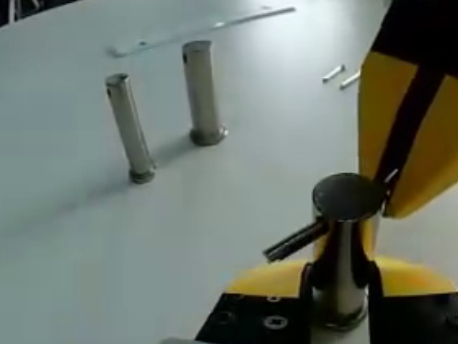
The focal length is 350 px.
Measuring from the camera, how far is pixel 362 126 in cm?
10.2

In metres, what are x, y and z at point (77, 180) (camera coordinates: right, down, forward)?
(-0.102, 0.009, 0.215)

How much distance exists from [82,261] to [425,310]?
0.155 meters

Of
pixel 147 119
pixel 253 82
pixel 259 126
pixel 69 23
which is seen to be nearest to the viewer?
pixel 259 126

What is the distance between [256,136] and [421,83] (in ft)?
0.486

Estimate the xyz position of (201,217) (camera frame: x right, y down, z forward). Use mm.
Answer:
(-15, 24, 181)

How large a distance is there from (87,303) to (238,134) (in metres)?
0.148

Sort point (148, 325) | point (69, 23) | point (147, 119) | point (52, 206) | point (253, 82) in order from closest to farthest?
point (148, 325) → point (52, 206) → point (147, 119) → point (253, 82) → point (69, 23)

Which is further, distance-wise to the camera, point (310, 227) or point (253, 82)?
point (253, 82)

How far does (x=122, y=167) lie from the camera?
0.725 feet

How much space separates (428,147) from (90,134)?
0.240 metres

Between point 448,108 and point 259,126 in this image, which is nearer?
point 448,108

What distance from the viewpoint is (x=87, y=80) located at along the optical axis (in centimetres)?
34.3

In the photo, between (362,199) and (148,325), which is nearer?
(362,199)

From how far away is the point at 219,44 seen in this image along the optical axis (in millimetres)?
387

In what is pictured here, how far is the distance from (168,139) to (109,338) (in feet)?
0.475

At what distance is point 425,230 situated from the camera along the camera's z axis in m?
0.150

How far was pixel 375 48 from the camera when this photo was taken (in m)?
0.100

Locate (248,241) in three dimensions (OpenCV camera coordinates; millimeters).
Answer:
(8, 34, 165)

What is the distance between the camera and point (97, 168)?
8.77 inches

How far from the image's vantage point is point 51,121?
28.1cm

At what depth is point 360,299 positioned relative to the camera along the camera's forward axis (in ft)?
0.373

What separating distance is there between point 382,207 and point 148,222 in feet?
0.419
